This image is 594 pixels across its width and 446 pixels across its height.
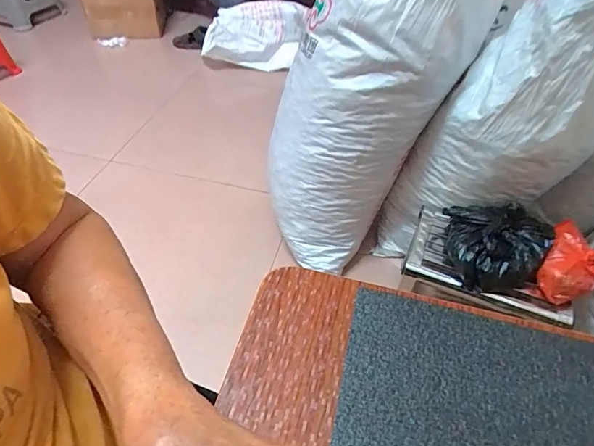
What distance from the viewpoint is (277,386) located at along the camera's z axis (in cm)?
27.6

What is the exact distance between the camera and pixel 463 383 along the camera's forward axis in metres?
0.273

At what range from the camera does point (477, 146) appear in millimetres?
757

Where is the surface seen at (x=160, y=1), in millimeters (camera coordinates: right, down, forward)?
(-655, -1061, 1955)

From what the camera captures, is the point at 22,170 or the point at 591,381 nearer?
the point at 22,170

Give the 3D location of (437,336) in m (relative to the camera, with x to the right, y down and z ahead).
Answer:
(0.101, 0.081, 0.296)

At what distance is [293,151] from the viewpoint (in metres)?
0.865

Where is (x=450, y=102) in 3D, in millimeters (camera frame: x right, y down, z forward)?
(292, -229, 783)

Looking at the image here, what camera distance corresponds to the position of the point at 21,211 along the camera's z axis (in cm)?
25.3

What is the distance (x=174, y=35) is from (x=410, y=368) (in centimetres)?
211.8

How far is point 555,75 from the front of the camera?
2.050ft

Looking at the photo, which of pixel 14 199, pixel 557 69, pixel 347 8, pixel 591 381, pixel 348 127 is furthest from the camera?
pixel 348 127

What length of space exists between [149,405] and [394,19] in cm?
65.8

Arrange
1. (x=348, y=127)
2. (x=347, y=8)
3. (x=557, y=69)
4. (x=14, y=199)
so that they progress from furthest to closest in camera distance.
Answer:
(x=348, y=127) > (x=347, y=8) > (x=557, y=69) > (x=14, y=199)

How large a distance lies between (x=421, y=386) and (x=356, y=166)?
0.604 meters

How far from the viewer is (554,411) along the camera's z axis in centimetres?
26.5

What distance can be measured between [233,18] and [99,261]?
1.889 meters

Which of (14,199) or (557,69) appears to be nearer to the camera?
(14,199)

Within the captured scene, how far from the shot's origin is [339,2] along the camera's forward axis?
74.0cm

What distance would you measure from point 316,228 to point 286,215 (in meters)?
0.076

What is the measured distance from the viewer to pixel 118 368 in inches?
8.06

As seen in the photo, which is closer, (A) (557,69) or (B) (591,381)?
(B) (591,381)

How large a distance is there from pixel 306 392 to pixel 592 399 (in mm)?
186
